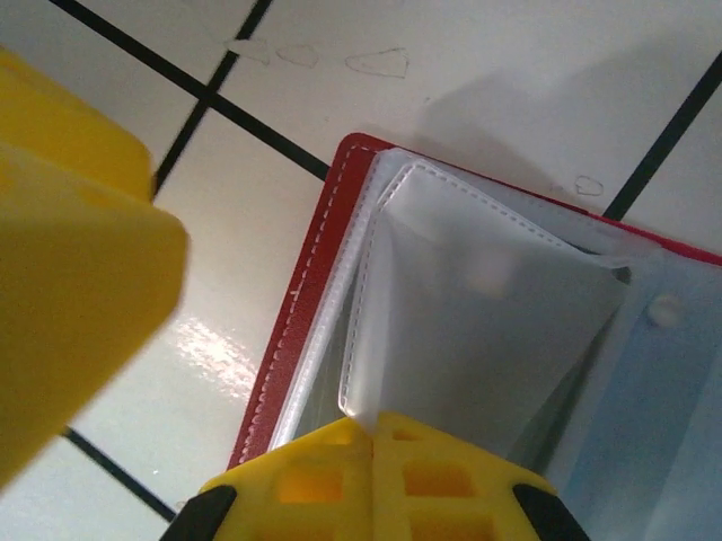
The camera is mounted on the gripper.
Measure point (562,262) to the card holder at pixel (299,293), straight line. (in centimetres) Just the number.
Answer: 6.1
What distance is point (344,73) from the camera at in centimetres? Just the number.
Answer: 10.9
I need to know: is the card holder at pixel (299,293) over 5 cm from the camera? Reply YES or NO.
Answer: YES
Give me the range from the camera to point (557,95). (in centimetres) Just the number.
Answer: 10.1
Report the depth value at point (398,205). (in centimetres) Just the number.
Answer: 9.9
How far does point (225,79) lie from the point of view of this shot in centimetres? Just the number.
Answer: 11.4
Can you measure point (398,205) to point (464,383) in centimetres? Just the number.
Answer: 4.2
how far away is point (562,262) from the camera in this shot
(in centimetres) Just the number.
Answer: 9.3
